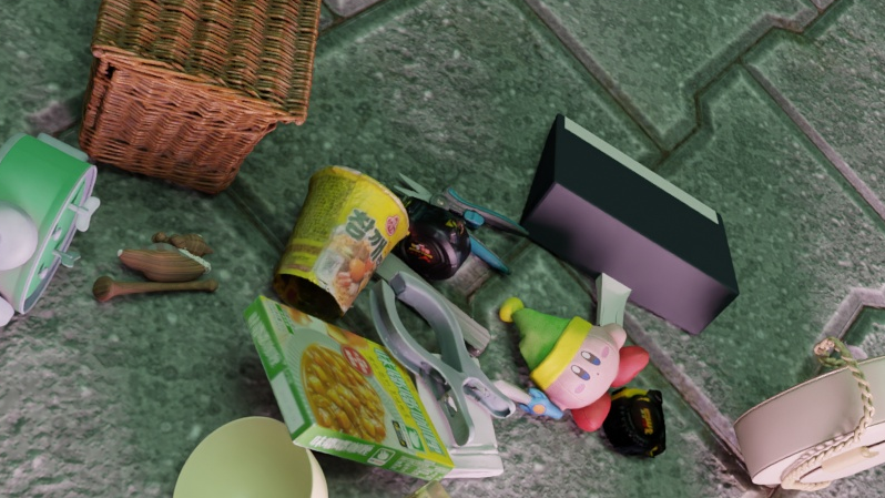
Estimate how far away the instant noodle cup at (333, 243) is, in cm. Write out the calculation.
Opposite edges: (370, 176), (312, 315)
Real span ≈ 13.1 cm
Span in the image = √((370 - 312)² + (315 - 176)²) = 151 px
Focal length ≈ 1020 px
Depth = focal length × real span / span in the image = 1020 × 13.1 / 151 = 88.5 cm
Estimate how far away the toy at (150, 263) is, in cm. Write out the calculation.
Opposite edges: (92, 292), (217, 281)
Real span ≈ 10.2 cm
Span in the image = √((217 - 92)² + (292 - 281)²) = 125 px
Depth = focal length × real span / span in the image = 1020 × 10.2 / 125 = 83.2 cm
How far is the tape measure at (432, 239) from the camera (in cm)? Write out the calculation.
Opposite edges: (432, 203), (432, 282)
Real span ≈ 7.4 cm
Span in the image = 282 - 203 = 79 px
Depth = focal length × real span / span in the image = 1020 × 7.4 / 79 = 95.5 cm
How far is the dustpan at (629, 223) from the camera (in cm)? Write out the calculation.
Opposite edges: (536, 169), (737, 296)
Real span ≈ 25.3 cm
Span in the image = √((737 - 536)² + (296 - 169)²) = 238 px
Depth = focal length × real span / span in the image = 1020 × 25.3 / 238 = 108.4 cm
